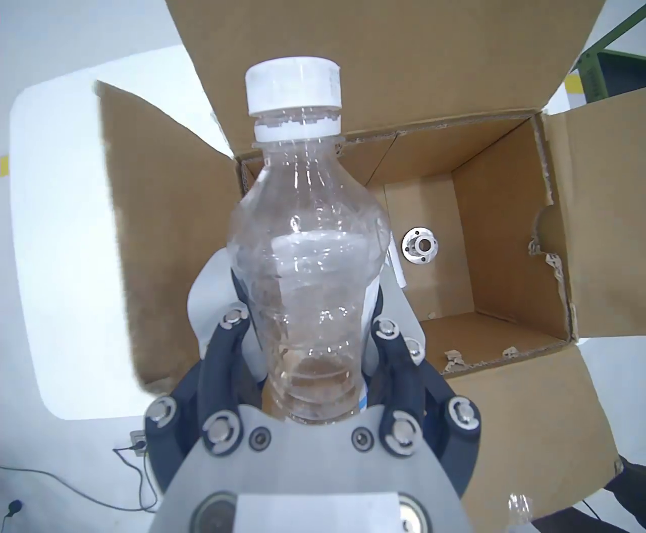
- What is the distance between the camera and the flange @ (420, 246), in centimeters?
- About 37.3 cm.
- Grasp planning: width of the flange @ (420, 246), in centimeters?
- It's about 5.8 cm across.
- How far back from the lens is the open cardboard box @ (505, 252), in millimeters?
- Maybe 298 mm.
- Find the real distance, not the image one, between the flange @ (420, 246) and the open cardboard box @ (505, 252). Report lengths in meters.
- Straight line: 0.110 m.
